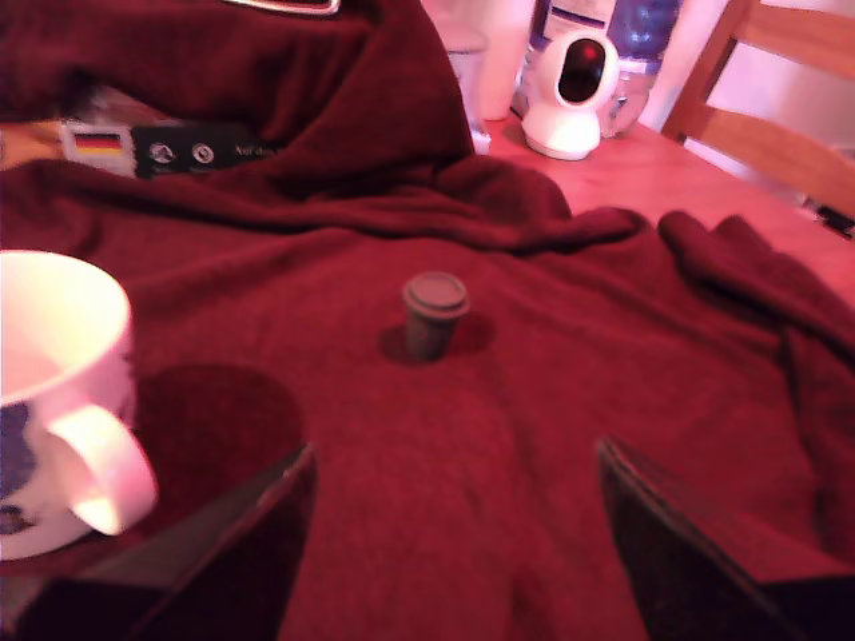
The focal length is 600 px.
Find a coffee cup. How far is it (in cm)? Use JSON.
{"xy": [58, 474], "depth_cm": 19.7}
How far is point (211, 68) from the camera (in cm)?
37.8
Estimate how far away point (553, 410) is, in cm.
31.2
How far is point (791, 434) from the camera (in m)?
0.326
